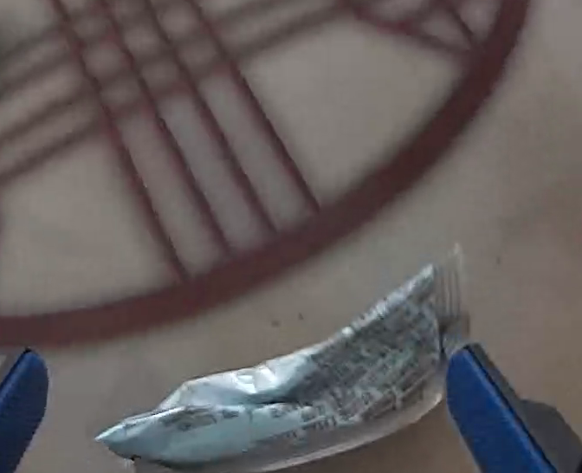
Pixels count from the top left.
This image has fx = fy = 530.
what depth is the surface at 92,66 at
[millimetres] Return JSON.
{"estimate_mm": 166}

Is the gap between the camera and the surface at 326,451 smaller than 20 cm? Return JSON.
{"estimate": true}

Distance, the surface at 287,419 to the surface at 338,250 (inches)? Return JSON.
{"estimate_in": 2.2}

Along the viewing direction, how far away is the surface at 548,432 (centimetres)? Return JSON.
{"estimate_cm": 8.3}

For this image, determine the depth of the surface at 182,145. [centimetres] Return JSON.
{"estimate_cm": 16.1}

